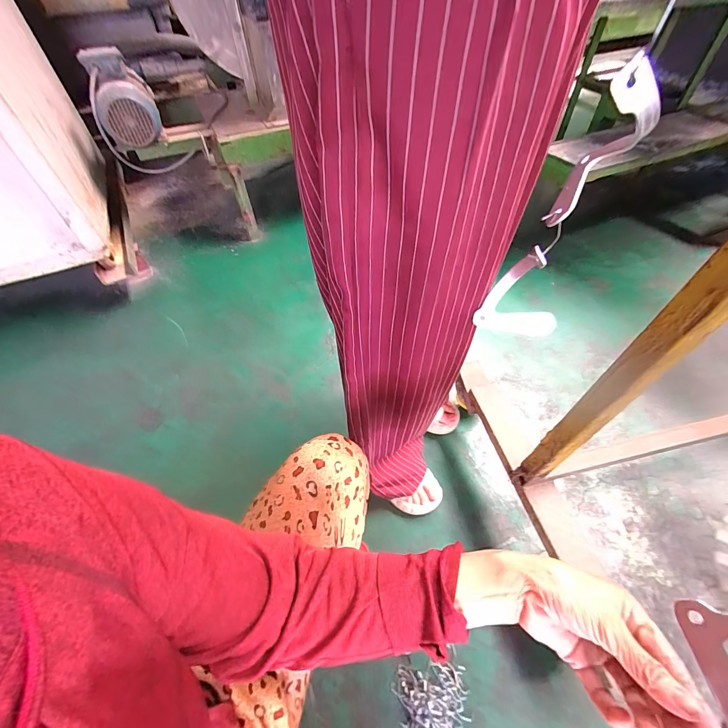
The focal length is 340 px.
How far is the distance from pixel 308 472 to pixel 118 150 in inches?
48.11

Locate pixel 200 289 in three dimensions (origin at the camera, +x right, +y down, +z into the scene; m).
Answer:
(-0.576, -0.264, 1.202)

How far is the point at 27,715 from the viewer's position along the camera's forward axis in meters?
0.121

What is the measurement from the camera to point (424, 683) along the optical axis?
0.540m

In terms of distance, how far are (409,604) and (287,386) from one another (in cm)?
70.1

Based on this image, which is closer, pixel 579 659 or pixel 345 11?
pixel 345 11

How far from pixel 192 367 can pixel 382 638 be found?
34.81 inches

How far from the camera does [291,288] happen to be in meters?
1.149

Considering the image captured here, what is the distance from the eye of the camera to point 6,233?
869mm

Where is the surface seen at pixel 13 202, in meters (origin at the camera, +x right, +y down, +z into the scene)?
(-0.848, -0.391, 0.826)

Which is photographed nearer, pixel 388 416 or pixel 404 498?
pixel 388 416

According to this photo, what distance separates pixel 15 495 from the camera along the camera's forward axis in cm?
15.2

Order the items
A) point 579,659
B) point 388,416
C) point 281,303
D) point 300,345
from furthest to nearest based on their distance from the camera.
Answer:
point 281,303 > point 300,345 > point 388,416 > point 579,659

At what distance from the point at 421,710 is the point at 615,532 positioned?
18.93 inches

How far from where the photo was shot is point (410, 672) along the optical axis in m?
0.556

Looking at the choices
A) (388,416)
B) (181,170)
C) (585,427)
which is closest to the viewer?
(585,427)

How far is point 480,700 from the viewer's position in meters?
0.538

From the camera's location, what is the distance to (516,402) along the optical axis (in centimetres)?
86.5

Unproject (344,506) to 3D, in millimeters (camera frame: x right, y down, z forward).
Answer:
(-21, 153, 367)

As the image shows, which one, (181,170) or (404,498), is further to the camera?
(181,170)

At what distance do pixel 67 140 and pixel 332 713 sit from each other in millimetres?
1470

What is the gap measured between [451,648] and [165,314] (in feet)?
3.785

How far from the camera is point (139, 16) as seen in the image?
49.18 inches
